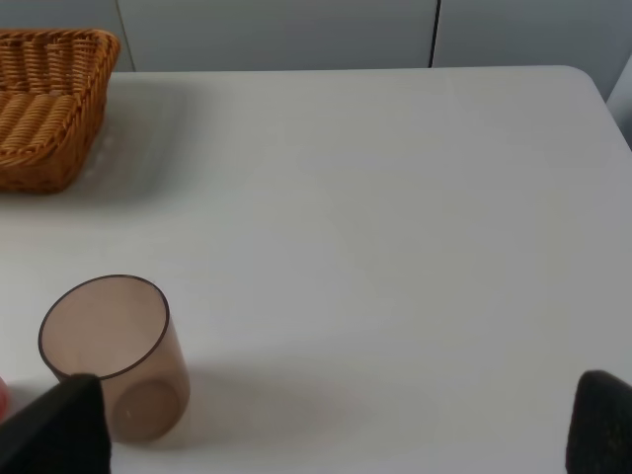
**Question:** I need to know if the brown cup near 114,355 is closer than 200 mm to the camera. (Y/N)
**Answer:** N.

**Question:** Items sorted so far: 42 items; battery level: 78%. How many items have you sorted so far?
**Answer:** I have sorted 42 items so far.

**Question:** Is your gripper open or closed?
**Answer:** It is open.

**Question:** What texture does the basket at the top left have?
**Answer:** The basket has a woven, wicker-like texture.

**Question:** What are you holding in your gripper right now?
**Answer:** Nothing.

